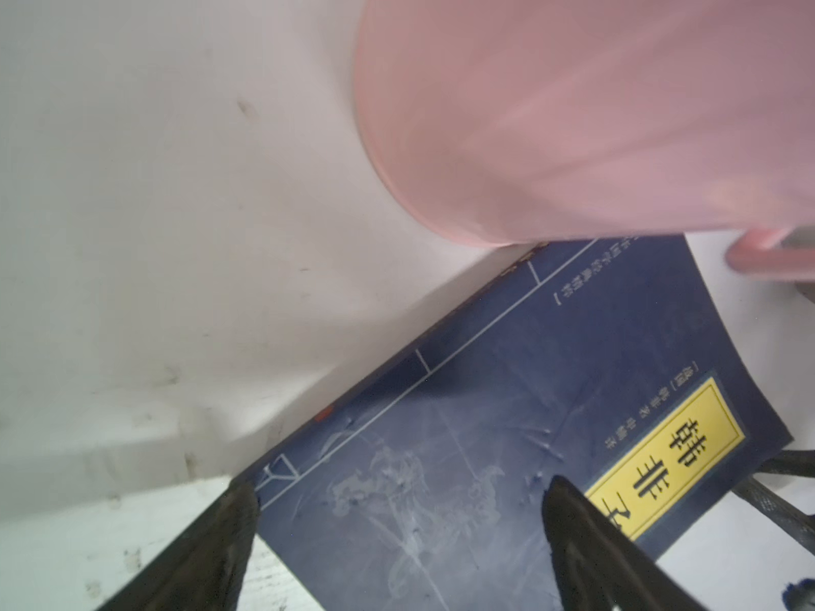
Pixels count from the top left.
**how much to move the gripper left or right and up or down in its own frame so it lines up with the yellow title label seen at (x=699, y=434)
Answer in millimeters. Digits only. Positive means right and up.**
124, -23

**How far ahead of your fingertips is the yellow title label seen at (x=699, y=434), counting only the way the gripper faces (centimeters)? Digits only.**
4.2

